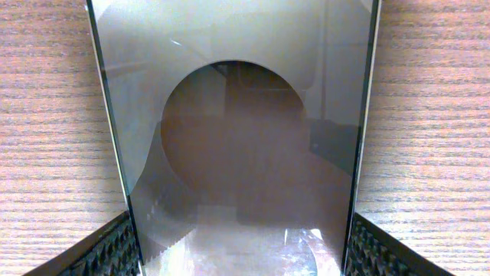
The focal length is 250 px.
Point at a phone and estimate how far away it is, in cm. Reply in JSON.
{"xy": [235, 76], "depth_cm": 7.2}
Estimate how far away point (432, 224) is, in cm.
9.5
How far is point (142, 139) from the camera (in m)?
0.078
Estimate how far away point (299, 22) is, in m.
0.066
